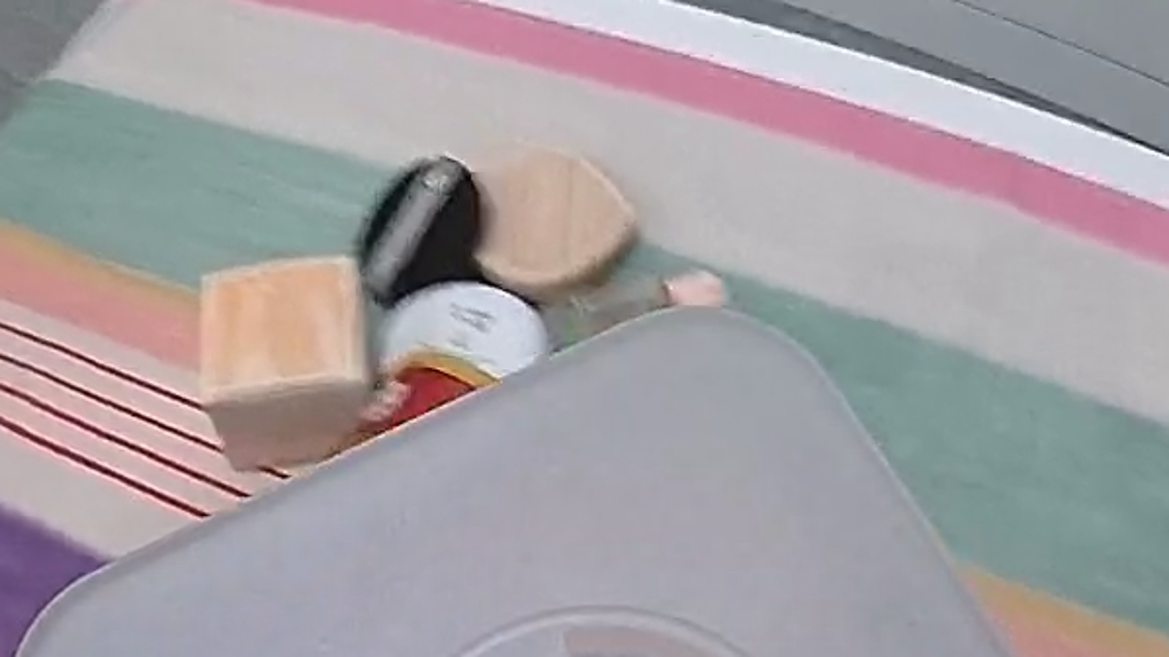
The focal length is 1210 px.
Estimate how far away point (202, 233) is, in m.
0.45
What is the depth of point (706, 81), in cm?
49.7
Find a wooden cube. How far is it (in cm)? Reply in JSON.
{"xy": [276, 337], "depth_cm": 36.6}
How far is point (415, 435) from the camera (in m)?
0.10
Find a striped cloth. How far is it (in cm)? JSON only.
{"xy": [1080, 372], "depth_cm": 41.0}
